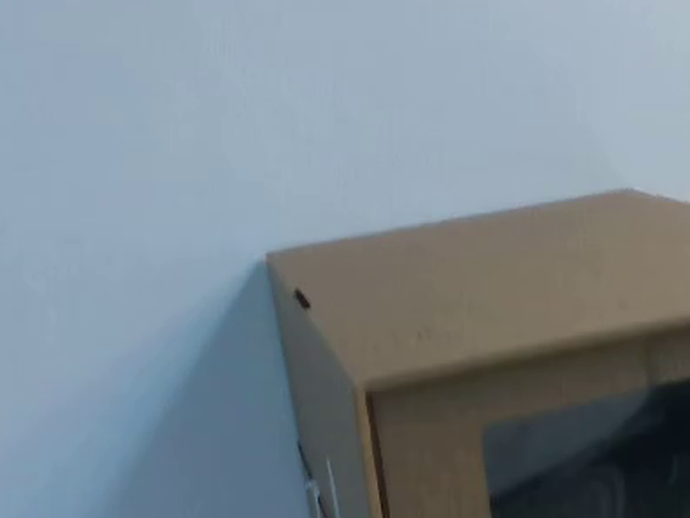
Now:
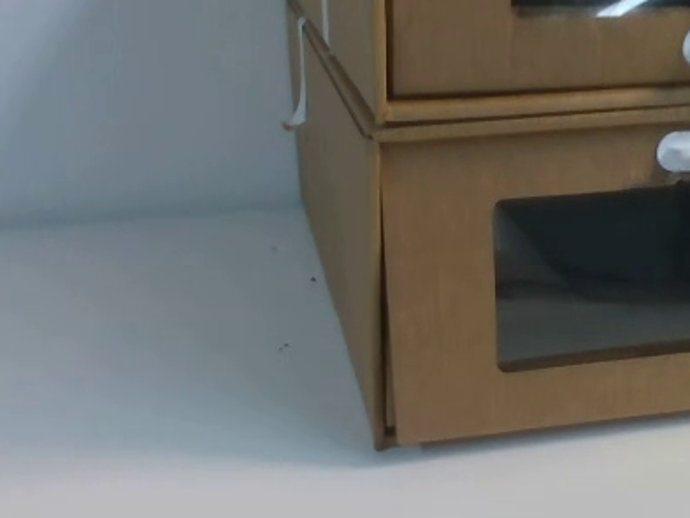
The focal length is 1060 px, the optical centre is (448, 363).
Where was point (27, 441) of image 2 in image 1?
out of view
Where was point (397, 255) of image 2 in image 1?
out of view
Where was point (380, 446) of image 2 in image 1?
out of view
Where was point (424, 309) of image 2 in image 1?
out of view
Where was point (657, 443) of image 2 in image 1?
out of view
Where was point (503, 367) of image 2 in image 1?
out of view
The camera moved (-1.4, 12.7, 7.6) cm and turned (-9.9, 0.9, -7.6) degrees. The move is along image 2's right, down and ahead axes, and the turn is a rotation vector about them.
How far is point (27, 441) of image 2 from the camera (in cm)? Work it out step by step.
Same point in image 1: out of view, so can't triangulate
Estimated depth: about 42.7 cm
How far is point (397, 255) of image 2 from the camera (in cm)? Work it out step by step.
Same point in image 1: out of view, so can't triangulate
Estimated depth: about 38.3 cm
